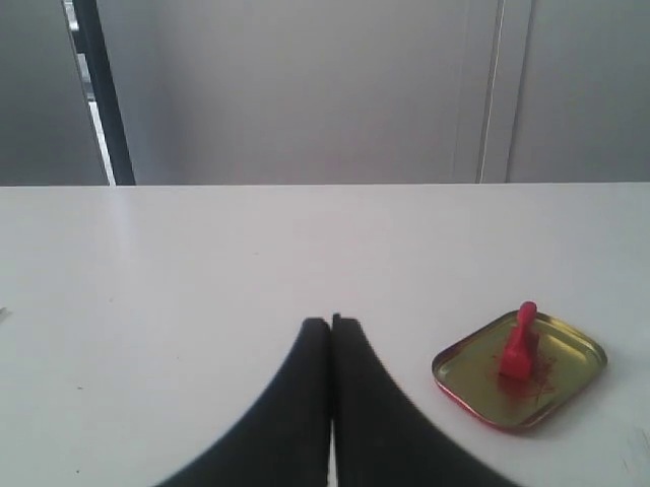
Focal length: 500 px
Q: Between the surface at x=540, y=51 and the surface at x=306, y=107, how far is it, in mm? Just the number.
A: 443
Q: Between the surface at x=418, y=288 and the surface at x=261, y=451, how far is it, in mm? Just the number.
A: 434
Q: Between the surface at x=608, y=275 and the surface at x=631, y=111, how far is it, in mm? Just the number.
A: 596
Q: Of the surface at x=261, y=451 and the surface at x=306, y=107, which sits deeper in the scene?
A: surface at x=306, y=107
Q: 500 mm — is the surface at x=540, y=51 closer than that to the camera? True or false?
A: false
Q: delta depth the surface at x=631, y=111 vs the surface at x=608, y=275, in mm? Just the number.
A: 447
